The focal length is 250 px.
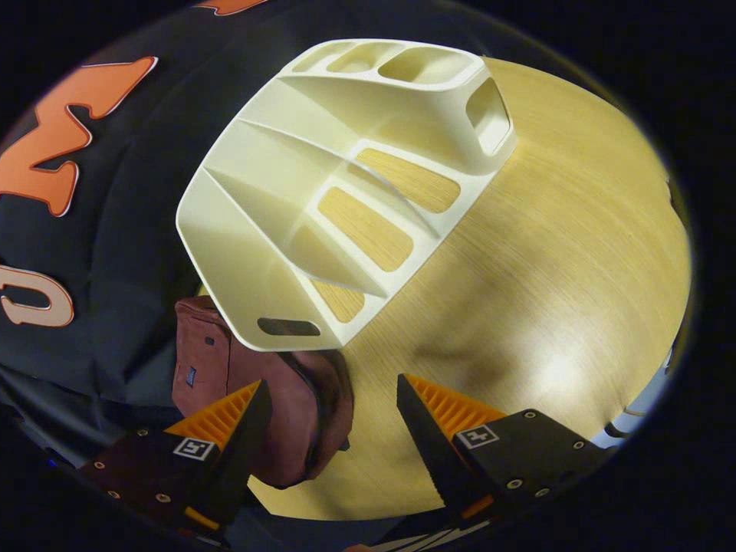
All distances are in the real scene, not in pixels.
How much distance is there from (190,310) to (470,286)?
0.362 meters

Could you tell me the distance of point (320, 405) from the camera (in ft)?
0.638

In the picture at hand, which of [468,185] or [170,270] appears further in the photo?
[170,270]

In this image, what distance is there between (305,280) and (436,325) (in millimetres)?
183

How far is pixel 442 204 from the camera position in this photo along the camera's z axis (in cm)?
23.5

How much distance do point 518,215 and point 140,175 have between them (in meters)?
0.543

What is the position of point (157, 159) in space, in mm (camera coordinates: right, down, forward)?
(-344, -240, 259)

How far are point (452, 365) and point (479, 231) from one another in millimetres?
136

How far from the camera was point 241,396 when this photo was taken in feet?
0.342

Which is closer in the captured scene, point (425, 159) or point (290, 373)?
point (290, 373)

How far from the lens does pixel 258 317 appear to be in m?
0.206

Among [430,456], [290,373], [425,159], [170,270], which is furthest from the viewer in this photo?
[170,270]

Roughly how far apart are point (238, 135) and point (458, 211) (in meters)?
0.262

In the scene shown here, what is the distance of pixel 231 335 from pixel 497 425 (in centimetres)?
29.7

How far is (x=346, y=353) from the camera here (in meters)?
0.257

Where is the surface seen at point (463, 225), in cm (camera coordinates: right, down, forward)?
(9.3, -5.4, 21.9)

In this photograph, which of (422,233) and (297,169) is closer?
(422,233)

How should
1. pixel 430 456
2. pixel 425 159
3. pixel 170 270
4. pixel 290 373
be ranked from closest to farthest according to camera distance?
pixel 430 456, pixel 290 373, pixel 425 159, pixel 170 270

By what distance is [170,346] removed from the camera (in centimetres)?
54.5

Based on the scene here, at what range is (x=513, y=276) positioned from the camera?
0.608 feet

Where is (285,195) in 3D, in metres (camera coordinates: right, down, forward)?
(-0.110, -0.129, 0.312)

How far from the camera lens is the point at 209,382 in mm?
268

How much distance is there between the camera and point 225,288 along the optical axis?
0.671 feet
